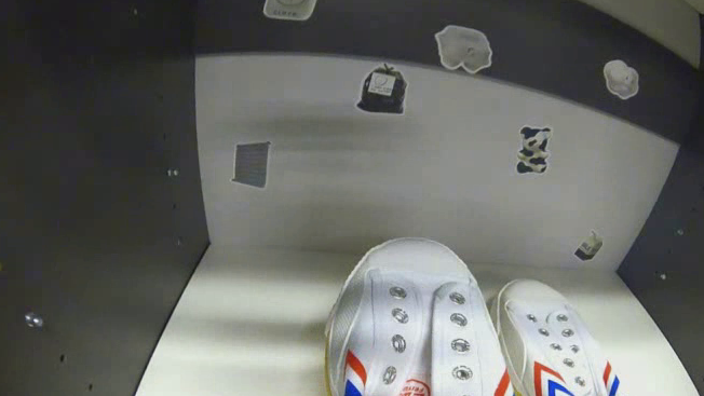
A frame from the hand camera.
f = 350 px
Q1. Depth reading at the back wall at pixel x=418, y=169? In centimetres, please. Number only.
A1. 30.1

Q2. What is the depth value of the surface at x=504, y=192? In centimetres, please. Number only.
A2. 31.1

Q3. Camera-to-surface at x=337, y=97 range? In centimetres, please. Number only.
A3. 26.9

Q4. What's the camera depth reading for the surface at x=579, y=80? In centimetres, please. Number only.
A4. 25.3

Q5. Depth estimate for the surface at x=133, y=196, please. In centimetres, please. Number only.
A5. 18.2

